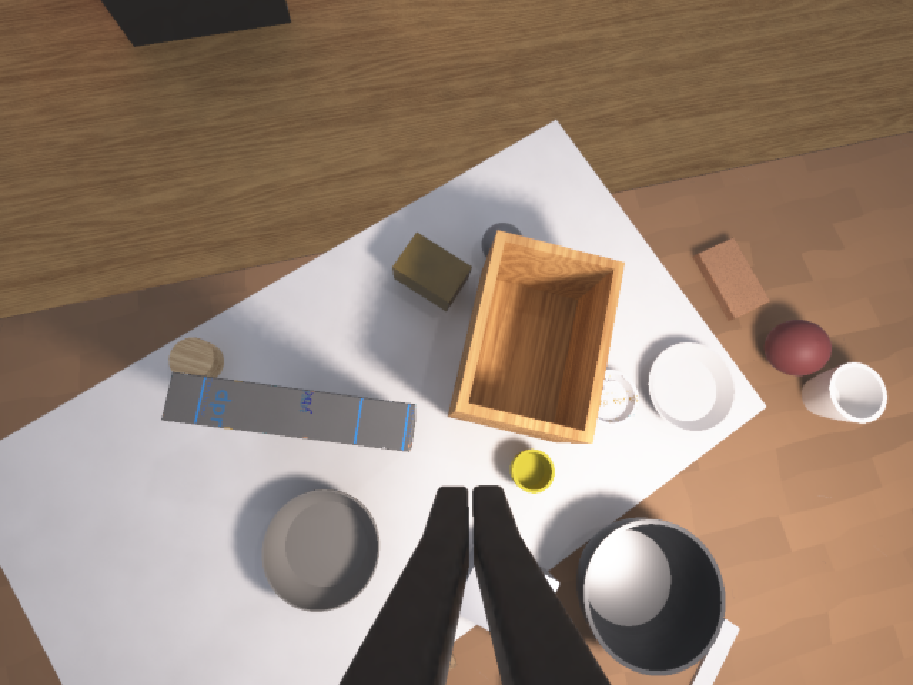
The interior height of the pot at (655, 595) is 0.060 meters.
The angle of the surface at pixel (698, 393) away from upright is 90 degrees.
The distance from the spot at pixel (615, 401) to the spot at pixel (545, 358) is 0.083 meters.
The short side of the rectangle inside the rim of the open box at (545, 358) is 0.095 meters.
